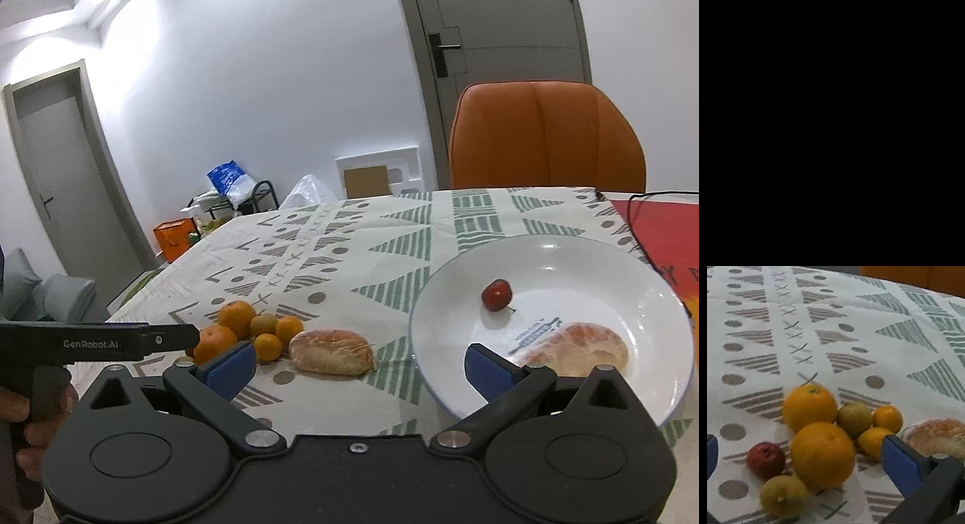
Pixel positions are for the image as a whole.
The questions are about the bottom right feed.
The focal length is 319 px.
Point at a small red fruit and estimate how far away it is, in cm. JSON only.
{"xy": [766, 459], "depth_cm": 19.1}
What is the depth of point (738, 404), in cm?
23.9
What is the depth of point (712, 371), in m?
0.261
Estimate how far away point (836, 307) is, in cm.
39.5
